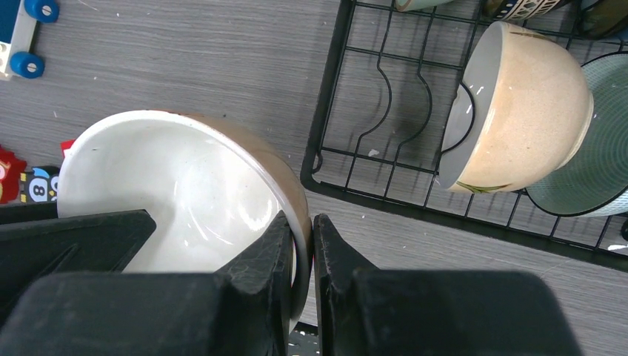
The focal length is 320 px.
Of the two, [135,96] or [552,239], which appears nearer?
[552,239]

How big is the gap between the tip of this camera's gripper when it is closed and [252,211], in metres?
0.034

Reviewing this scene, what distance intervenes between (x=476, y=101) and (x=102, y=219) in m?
0.273

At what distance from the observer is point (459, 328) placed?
0.100 ft

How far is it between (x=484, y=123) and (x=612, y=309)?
0.255m

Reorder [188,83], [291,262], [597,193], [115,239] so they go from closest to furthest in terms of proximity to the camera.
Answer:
1. [291,262]
2. [115,239]
3. [597,193]
4. [188,83]

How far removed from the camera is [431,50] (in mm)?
287

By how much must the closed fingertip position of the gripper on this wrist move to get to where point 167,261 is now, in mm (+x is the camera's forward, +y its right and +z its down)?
(22, -74, 25)

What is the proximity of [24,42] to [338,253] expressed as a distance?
1.452ft

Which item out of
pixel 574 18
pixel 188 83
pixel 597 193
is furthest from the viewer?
pixel 188 83

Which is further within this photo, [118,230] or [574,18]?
[574,18]

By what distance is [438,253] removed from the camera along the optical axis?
1.009 ft

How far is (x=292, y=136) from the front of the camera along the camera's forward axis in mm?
320

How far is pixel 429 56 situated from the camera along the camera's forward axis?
0.288 meters

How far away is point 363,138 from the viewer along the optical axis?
307 mm

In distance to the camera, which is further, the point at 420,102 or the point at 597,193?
the point at 420,102

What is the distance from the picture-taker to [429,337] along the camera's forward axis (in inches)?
1.18

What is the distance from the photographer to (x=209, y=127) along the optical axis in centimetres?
10.7

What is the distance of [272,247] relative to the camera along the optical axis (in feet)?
0.328

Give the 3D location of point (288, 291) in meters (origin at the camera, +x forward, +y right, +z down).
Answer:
(0.110, -0.007, 0.037)

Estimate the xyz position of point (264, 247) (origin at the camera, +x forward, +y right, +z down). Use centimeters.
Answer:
(10.0, -1.4, 2.0)

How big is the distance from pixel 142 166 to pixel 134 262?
0.168 feet

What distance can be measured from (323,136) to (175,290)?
0.948 feet

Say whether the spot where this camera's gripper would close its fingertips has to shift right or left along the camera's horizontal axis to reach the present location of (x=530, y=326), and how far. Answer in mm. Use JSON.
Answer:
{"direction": "right", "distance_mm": 24}

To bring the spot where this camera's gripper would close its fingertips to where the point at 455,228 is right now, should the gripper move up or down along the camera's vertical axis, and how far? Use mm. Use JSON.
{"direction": "down", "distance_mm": 26}

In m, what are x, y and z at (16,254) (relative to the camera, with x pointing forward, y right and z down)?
(0.121, -0.112, 0.027)

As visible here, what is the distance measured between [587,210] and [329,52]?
21.8cm
